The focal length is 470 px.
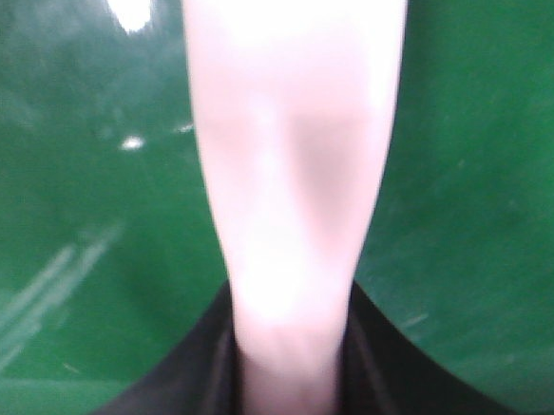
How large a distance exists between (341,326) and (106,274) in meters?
0.11

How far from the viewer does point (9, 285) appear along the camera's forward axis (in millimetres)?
171

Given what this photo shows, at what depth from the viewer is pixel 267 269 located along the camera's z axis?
90mm

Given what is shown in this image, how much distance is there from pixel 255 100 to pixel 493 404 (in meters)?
0.06

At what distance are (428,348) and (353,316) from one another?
0.330 ft

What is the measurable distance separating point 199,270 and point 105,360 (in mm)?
55

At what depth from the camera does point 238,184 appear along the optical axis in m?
0.09

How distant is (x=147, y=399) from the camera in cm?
7.0

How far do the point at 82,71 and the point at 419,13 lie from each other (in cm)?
10.0

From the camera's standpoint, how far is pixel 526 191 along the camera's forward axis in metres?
0.16

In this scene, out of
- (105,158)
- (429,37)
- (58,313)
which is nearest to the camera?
(429,37)

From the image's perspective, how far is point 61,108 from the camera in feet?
0.48

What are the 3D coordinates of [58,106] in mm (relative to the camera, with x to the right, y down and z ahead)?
(-68, -31, 147)

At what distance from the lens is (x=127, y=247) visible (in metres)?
0.17

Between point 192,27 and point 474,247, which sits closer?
point 192,27

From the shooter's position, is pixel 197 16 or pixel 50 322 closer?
pixel 197 16

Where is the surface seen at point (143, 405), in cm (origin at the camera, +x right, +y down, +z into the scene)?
(-1.9, 2.8, 6.9)

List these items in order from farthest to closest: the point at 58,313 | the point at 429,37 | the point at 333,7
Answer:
the point at 58,313, the point at 429,37, the point at 333,7

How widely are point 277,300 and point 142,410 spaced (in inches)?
1.44

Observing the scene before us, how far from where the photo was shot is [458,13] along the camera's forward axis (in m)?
0.13

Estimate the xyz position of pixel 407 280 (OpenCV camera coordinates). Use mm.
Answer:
(46, 26, 167)

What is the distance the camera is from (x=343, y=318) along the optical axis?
0.09m
